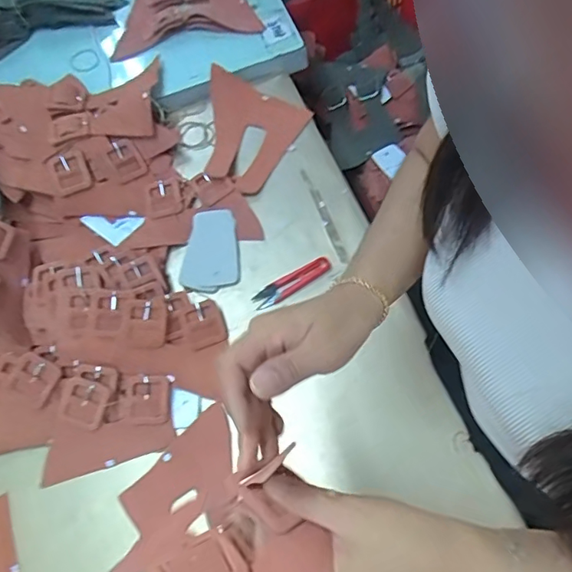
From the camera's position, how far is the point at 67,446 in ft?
1.817

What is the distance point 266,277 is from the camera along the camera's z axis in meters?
0.610

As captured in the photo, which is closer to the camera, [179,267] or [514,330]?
[514,330]

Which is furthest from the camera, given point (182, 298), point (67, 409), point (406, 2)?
point (406, 2)

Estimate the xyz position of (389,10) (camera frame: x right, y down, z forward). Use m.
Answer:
(0.228, -0.610, 1.110)

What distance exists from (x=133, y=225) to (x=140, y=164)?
86mm

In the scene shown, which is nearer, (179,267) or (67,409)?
(67,409)

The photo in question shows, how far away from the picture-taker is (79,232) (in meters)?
0.646

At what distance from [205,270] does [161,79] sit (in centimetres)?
30.9

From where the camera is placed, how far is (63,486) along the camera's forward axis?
1.783 feet

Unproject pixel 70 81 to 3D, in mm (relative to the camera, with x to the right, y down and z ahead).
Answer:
(-309, -294, 722)

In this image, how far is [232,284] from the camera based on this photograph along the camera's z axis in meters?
0.611

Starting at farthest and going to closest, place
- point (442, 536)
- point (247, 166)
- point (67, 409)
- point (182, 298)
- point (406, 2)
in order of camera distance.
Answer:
point (406, 2) > point (247, 166) > point (182, 298) > point (67, 409) > point (442, 536)

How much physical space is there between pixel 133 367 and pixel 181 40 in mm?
495

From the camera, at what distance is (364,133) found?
3.016ft

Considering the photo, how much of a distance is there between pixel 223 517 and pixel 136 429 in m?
0.233

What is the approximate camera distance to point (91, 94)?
2.317 ft

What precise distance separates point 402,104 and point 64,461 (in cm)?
79.6

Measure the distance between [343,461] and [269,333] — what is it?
0.888ft

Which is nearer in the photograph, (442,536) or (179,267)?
(442,536)

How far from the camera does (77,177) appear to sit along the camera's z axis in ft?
2.099

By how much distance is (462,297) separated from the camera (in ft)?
1.051

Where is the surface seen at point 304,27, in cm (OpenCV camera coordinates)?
(3.9, -54.3, 105.1)
